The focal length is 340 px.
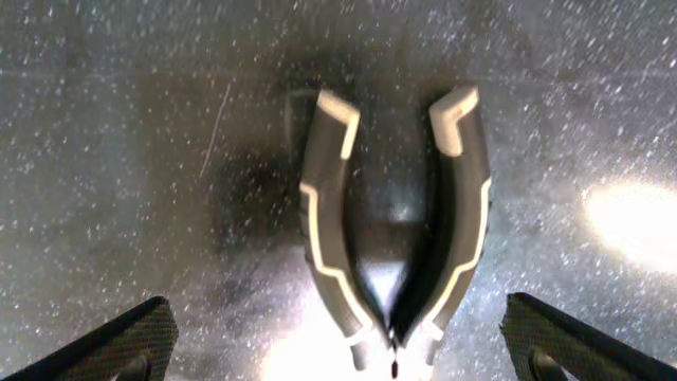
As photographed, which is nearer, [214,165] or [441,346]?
[214,165]

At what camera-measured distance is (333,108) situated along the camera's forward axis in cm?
8.9

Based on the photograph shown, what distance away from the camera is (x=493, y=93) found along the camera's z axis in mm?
104

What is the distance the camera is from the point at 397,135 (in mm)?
107

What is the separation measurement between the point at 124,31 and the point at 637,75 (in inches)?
5.99

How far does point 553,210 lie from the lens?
11.7 centimetres

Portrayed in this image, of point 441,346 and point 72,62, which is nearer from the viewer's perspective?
point 72,62

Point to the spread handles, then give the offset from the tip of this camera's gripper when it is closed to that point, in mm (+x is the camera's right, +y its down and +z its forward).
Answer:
(331, 229), offset (0, -25, 3)

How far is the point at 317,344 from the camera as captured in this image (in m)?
0.13

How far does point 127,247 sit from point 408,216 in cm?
9.5

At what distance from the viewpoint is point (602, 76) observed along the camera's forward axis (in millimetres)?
104

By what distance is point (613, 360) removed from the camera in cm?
6.1

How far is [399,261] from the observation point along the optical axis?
12.0cm

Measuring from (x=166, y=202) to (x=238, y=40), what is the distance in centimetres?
5.5

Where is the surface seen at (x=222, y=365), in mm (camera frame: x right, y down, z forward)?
(-42, 67, 130)

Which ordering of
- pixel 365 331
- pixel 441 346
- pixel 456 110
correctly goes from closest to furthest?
pixel 456 110 → pixel 365 331 → pixel 441 346

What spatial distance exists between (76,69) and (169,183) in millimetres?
41

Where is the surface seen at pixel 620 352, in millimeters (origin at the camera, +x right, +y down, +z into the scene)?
(53, 29, 62)
